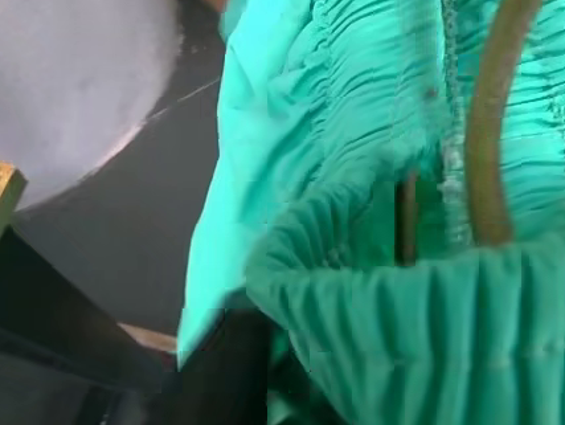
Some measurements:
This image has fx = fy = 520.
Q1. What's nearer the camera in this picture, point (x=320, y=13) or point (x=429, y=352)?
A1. point (x=429, y=352)

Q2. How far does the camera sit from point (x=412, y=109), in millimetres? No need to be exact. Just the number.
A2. 103

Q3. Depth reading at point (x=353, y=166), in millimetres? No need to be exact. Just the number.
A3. 100

